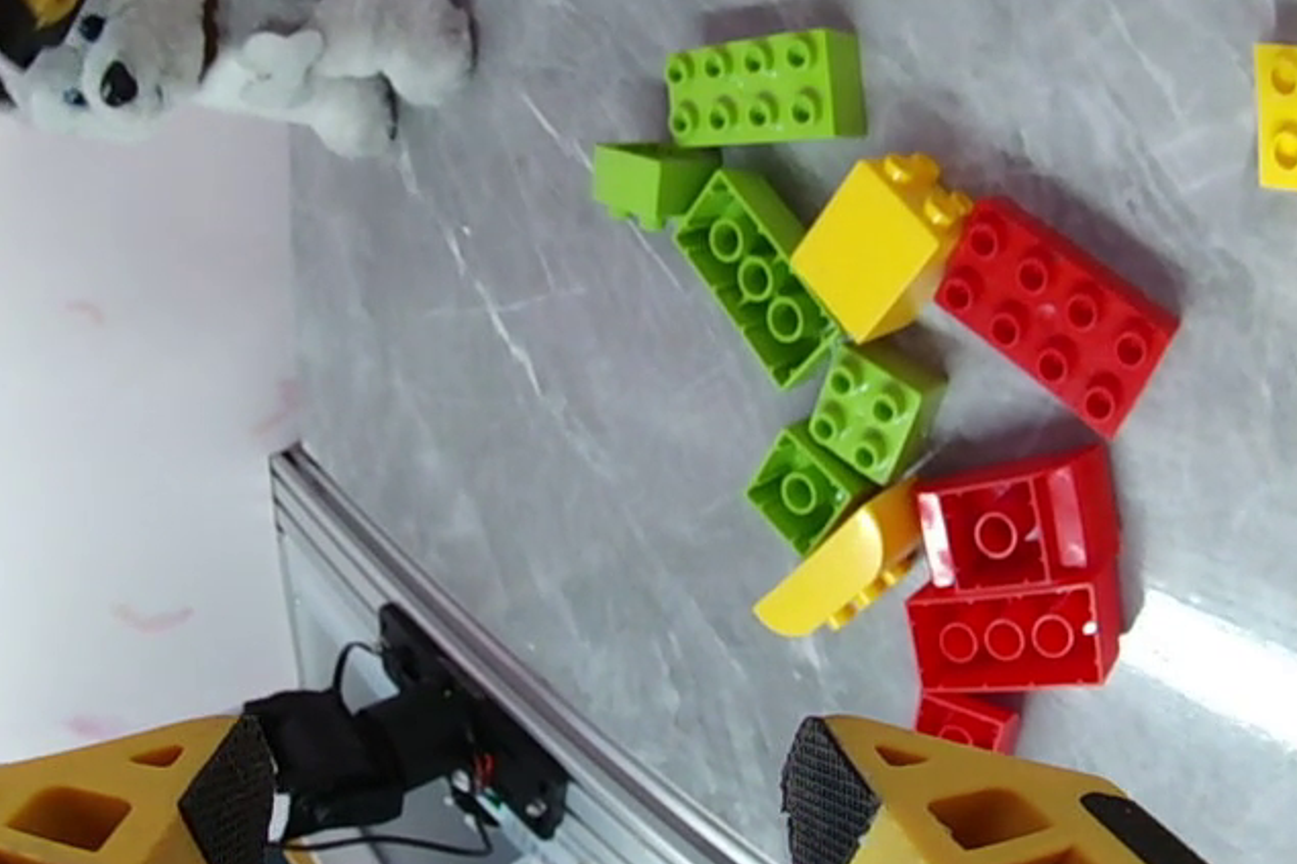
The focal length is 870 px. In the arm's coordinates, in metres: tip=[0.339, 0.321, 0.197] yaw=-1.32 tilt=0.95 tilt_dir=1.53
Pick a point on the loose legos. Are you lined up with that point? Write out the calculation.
Loose legos: at (826, 344)
Where the gripper would land if lowered straight down: (1080, 413)
Gap right in the image ≈ -0.074 m
Gap up in the image ≈ 0.009 m
Image right, in the arm's axes = (cos(yaw), sin(yaw)) = (cos(-1.32), sin(-1.32)) = (0.248, -0.969)
Image up, in the arm's axes = (-sin(yaw), cos(yaw)) = (0.969, 0.248)
Move = gap right · image right + gap up · image up = -0.074 · (0.248, -0.969) + 0.009 · (0.969, 0.248) = (-0.010, 0.074) m
Target = tip + move = (0.339, 0.321) + (-0.010, 0.074) = (0.329, 0.395) m
Length of the move = √((-0.010)² + 0.074²) = 0.075 m
Lined up (within 0.02 m)? 0.075 ≥ 0.02, so no
